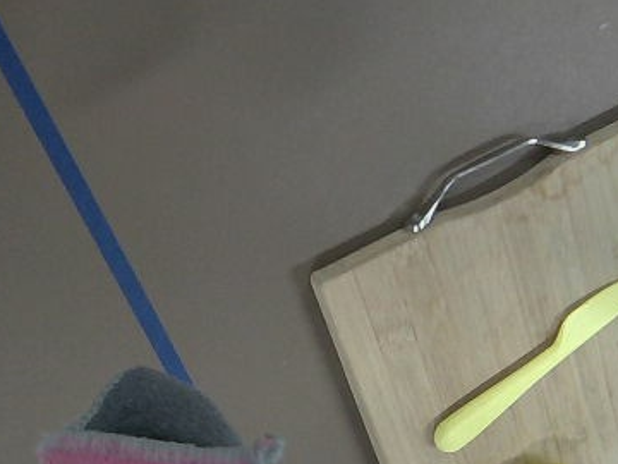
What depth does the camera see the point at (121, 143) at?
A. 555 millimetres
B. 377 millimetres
B. 377 millimetres
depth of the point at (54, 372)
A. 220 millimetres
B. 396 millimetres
B. 396 millimetres
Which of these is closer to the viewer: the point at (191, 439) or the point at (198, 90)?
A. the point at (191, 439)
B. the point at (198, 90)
A. the point at (191, 439)
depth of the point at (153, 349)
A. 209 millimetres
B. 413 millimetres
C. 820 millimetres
B. 413 millimetres
